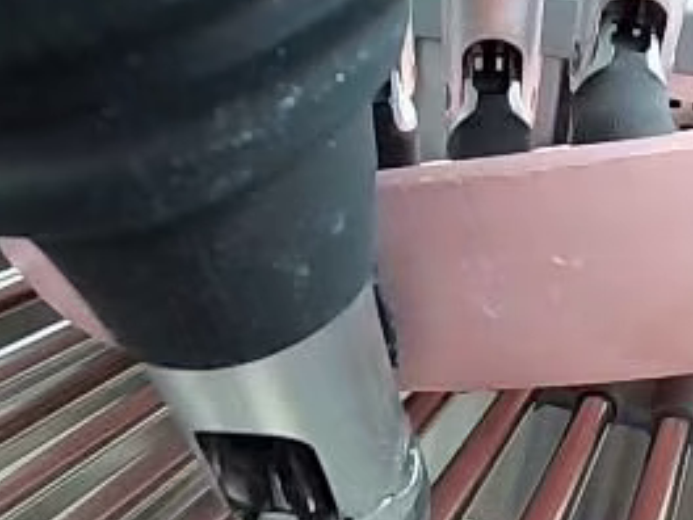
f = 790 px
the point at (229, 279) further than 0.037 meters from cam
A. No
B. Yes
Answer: B
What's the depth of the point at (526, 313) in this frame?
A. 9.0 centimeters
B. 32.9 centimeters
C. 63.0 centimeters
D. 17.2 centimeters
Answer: A
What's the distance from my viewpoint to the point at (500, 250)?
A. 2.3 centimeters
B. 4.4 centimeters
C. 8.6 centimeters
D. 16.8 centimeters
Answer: C
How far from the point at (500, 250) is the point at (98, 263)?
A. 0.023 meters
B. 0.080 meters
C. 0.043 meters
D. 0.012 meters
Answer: C
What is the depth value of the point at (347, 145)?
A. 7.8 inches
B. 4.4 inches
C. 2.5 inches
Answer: C
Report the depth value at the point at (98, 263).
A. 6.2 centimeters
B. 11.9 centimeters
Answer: A
